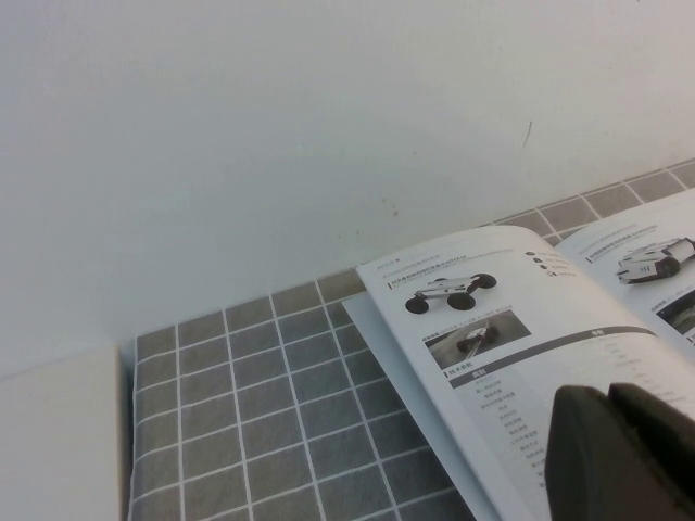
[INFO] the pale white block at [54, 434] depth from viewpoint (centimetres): 57
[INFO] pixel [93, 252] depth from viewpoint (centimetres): 58
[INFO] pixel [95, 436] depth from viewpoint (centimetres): 56
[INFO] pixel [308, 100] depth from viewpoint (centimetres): 54
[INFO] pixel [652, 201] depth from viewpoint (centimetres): 67
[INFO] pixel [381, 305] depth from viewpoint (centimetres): 53
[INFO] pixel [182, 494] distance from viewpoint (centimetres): 50
